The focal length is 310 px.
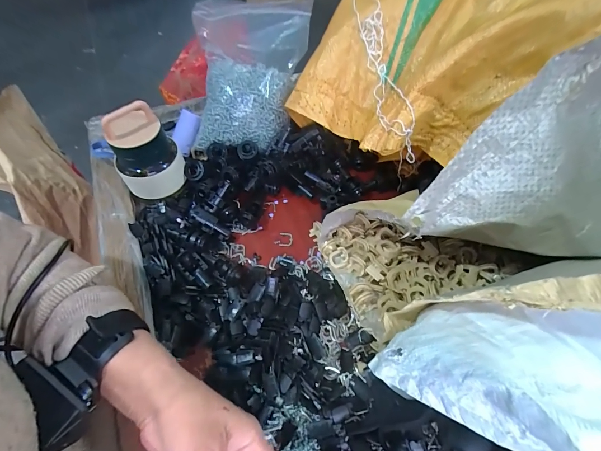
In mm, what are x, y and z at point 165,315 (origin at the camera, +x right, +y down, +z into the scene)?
(-148, 98, 341)

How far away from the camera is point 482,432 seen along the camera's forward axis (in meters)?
0.223

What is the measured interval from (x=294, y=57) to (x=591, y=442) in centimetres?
47.1

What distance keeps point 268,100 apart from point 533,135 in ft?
0.990

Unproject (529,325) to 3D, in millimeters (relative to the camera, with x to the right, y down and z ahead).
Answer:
(179, 79, 244)

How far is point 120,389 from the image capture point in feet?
0.750

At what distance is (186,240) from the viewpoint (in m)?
0.372

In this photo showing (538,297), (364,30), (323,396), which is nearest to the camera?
(538,297)

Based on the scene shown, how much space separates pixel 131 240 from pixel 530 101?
1.354 ft

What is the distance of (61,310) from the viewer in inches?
9.23

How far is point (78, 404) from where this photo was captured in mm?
218

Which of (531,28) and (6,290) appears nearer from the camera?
(6,290)

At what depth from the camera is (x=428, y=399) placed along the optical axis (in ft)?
0.800

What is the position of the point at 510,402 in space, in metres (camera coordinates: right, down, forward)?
(0.133, 0.111, 0.196)

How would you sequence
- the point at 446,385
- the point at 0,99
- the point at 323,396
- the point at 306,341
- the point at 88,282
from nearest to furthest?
the point at 446,385 → the point at 88,282 → the point at 323,396 → the point at 306,341 → the point at 0,99

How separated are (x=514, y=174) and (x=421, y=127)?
0.152 metres

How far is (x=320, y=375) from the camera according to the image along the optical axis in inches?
12.12

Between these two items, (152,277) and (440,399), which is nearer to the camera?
(440,399)

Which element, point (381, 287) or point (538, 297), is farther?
point (381, 287)

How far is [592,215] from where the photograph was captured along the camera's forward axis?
0.247m

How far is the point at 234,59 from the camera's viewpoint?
0.427 metres

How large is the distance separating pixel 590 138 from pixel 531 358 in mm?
168

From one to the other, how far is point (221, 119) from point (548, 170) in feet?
1.178
